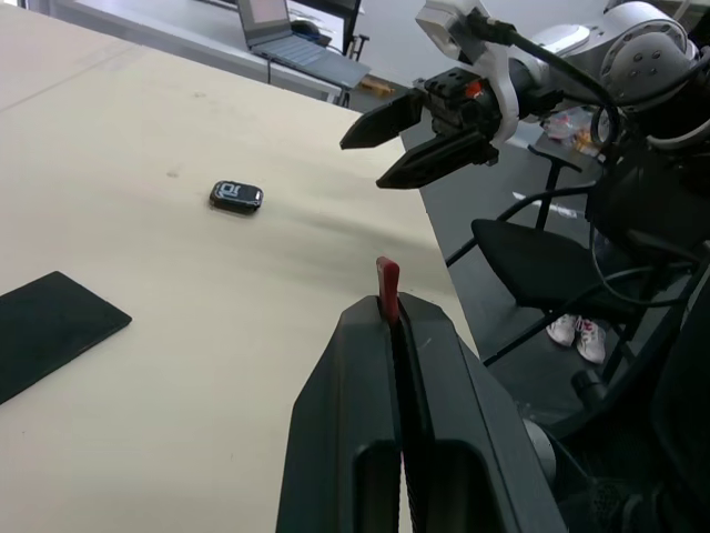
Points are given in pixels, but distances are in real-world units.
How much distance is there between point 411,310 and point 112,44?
70.3 centimetres

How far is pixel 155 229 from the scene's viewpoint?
29.4 centimetres

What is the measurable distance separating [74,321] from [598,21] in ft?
1.274

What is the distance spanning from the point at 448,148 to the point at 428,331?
0.805ft

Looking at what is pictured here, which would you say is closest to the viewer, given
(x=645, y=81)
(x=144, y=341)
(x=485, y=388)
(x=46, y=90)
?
(x=485, y=388)

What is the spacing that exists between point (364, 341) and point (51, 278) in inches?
8.84

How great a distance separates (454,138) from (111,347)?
24.2cm

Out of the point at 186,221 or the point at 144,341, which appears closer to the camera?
the point at 144,341

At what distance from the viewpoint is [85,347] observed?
204mm

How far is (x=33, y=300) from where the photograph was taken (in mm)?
216

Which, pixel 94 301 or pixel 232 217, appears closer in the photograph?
pixel 94 301

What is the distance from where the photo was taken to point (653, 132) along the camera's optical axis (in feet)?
1.047

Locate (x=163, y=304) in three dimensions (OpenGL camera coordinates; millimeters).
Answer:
(-104, -22, -242)

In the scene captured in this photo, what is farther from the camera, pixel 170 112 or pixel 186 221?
pixel 170 112

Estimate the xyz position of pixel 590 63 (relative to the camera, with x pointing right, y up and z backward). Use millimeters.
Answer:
(169, 141, -300)

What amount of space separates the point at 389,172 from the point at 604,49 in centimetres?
16.9

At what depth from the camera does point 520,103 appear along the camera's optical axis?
0.970ft

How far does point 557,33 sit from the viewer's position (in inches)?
12.35

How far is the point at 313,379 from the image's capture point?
0.238ft

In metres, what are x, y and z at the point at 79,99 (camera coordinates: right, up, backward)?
(-0.258, 0.158, -0.411)

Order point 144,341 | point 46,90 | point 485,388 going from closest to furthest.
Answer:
1. point 485,388
2. point 144,341
3. point 46,90

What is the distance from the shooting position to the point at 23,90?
1.282ft

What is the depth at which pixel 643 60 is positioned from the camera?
0.287 m
